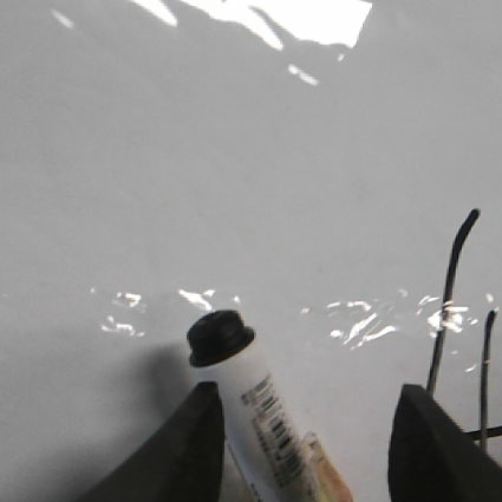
- finger-to-marker at (247, 391) gap (centimeters): 2
